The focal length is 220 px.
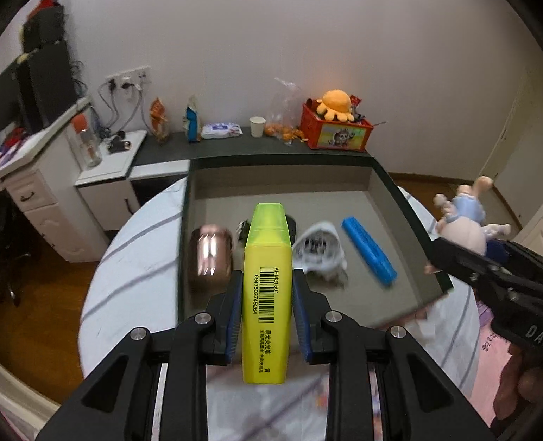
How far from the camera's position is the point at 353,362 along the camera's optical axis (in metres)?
0.054

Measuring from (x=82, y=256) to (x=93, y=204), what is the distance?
1.087 feet

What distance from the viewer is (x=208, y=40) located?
27.03 inches

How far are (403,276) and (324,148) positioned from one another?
0.887 m

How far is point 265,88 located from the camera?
0.932 metres

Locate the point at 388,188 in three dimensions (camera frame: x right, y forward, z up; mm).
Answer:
(174, 288, 47)

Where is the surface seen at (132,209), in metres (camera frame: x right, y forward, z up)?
(-0.654, 0.870, 0.053)

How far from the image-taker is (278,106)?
0.937 metres

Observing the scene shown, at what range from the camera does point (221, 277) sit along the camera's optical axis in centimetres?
18.5

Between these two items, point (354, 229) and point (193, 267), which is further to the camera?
point (354, 229)

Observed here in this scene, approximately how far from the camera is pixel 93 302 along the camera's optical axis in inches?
6.88

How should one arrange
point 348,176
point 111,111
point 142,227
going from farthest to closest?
point 111,111, point 348,176, point 142,227

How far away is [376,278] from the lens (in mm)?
238

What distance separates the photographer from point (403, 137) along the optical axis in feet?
4.298

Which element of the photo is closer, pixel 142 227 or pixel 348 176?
pixel 142 227

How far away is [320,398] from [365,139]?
1.123 metres

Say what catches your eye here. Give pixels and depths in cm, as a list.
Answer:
- paper cup [258,126]: 97.4 cm
- copper-coloured cylinder [210,259]: 18.8 cm
- yellow highlighter [267,281]: 10.4 cm
- red toy box [335,130]: 93.8 cm
- blue ribbed bar [369,250]: 24.6 cm
- shallow dark-rimmed tray [404,200]: 25.6 cm

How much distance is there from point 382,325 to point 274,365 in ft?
0.376
